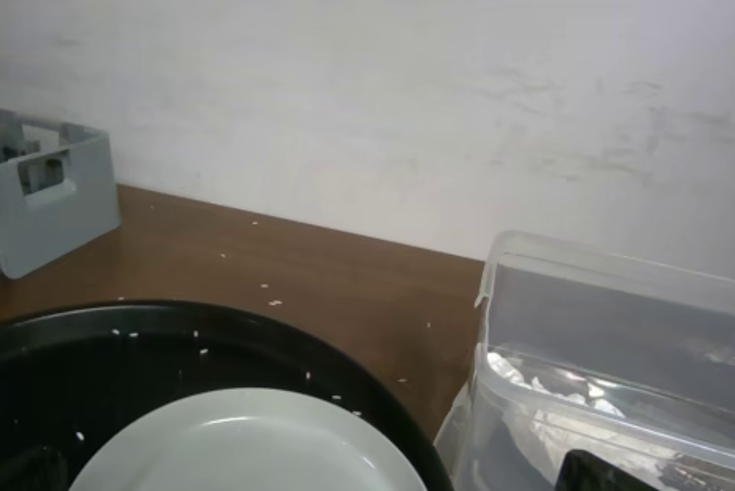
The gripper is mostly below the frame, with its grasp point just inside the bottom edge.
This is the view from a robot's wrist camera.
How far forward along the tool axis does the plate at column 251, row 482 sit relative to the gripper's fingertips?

About 14.6 cm.

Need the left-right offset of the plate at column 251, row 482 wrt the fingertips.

Roughly 3.3 cm to the left for the plate at column 251, row 482.

